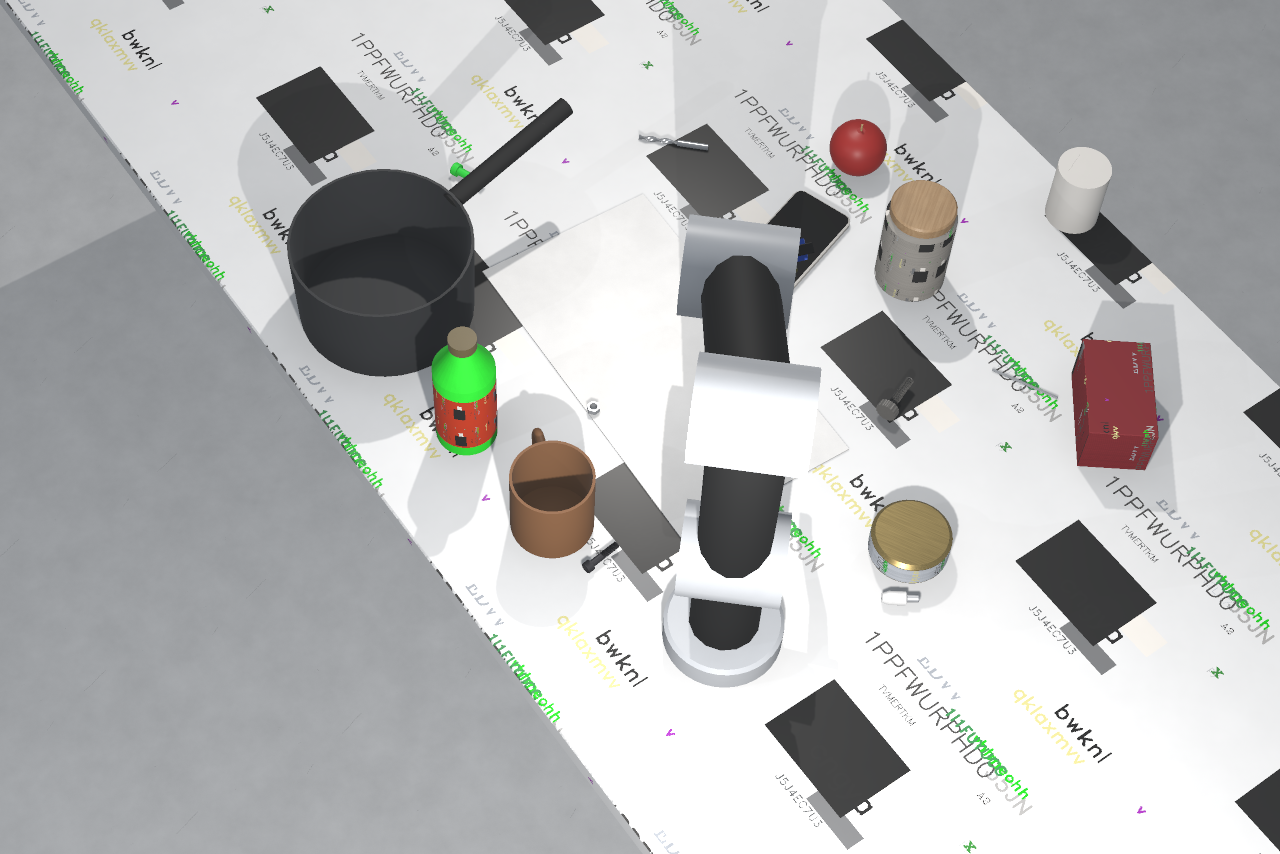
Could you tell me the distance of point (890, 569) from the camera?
2.35m

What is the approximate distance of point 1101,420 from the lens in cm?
240.1

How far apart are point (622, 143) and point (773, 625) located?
2.210 ft

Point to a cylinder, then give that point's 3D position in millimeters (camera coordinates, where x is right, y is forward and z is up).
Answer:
(1078, 190), at (493, 2559, 266)

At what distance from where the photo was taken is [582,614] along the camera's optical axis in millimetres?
2329

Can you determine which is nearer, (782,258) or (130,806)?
(782,258)

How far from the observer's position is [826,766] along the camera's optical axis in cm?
224.6

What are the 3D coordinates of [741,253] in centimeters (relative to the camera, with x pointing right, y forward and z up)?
(9.0, 201.9, 15.4)

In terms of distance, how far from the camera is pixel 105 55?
2.72 metres

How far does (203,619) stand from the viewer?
124.45 inches

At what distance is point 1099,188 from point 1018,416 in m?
0.29

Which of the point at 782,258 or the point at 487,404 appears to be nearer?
the point at 782,258

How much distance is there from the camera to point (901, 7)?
3840mm

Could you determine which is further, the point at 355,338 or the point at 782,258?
the point at 355,338

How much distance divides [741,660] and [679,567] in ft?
0.56

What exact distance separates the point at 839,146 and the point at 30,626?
1.33m

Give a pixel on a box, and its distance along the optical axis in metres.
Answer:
(1114, 404), 2.413 metres

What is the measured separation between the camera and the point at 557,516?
2.29 metres

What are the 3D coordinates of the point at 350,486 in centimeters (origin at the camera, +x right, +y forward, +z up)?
(-41.8, 328.7, -8.6)
